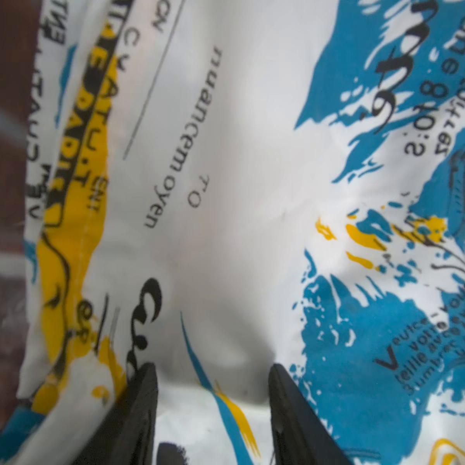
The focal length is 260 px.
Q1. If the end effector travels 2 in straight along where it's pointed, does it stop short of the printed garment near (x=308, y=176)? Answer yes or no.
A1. no

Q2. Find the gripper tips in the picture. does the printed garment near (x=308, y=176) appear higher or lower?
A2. higher

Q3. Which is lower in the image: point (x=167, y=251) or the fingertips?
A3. the fingertips

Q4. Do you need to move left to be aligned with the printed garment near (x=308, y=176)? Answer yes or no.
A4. no

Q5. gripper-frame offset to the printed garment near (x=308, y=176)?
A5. right: 1.4 in, up: 2.4 in and forward: 1.3 in

